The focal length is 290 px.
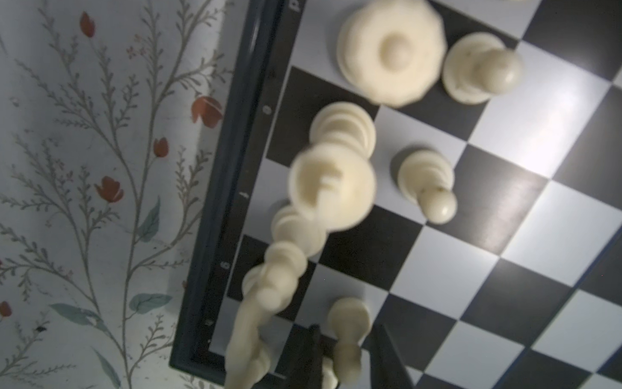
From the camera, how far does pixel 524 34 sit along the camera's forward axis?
66 millimetres

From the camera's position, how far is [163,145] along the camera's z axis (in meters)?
0.120

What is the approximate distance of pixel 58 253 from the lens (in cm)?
15.0

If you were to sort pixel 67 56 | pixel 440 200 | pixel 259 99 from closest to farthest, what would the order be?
pixel 440 200 < pixel 259 99 < pixel 67 56

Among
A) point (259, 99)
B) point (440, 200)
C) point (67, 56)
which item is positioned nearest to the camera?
point (440, 200)

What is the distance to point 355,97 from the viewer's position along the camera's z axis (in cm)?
8.0

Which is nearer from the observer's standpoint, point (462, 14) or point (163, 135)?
point (462, 14)

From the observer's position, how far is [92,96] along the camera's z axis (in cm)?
11.7

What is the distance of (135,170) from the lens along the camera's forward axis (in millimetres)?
126

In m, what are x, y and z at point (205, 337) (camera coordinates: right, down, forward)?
(-0.041, 0.053, 0.125)

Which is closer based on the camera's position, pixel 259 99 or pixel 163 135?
pixel 259 99

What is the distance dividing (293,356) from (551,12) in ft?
0.445

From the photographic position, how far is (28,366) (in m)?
0.185

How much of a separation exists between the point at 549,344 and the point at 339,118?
0.109 m

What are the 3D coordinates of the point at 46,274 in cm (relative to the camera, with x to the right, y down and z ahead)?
(-12.4, 3.5, 15.6)

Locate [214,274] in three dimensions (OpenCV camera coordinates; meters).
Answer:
(-0.034, 0.027, 0.112)

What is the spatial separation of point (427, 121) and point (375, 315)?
0.068 m

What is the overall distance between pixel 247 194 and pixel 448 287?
0.075 metres

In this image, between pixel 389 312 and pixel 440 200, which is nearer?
pixel 440 200

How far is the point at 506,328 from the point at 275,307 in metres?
0.086

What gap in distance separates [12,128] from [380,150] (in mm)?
146

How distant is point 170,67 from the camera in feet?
0.353

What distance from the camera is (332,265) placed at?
0.102 metres
